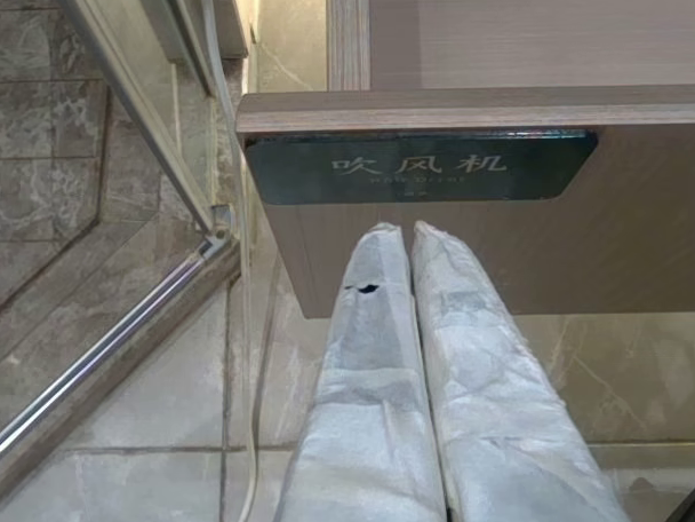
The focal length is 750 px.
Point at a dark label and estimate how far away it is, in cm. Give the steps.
Location: (421, 167)
Endpoints: (251, 170), (583, 164)
Span in pixels = √((583 − 251)² + (170 − 164)²) = 332 px
Real span ≈ 9.8 cm
Depth = focal length × real span / span in pixels = 750 × 9.8 / 332 = 22.1 cm
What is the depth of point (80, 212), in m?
0.62
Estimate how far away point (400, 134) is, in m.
0.20
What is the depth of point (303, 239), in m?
0.27
